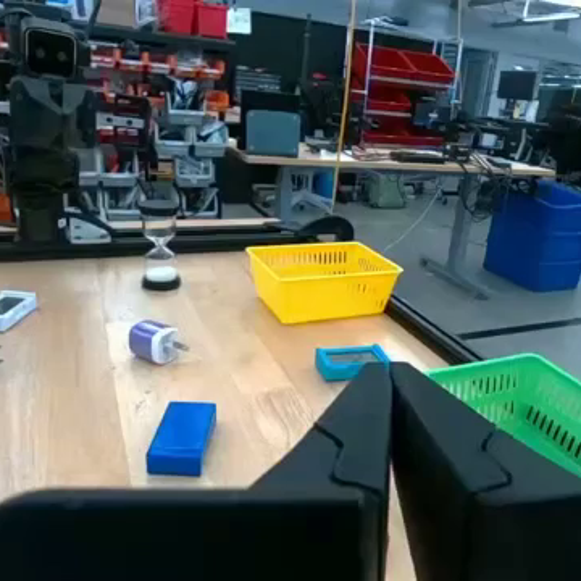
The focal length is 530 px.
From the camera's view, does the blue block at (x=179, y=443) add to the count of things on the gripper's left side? yes
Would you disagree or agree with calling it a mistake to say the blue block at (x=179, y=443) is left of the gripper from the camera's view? disagree
